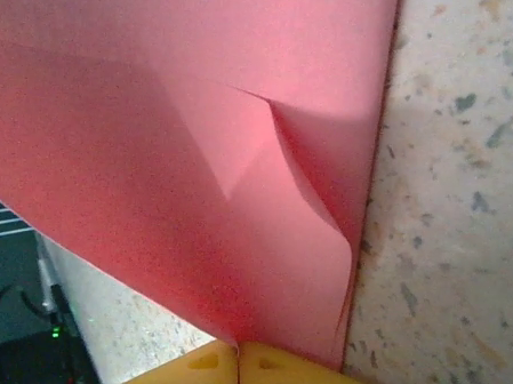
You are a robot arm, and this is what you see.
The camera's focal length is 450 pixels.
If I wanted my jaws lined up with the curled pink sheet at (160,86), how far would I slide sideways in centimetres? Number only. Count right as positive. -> -1.4
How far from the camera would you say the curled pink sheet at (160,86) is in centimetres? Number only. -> 7.8
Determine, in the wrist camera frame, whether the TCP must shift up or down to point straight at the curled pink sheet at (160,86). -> up
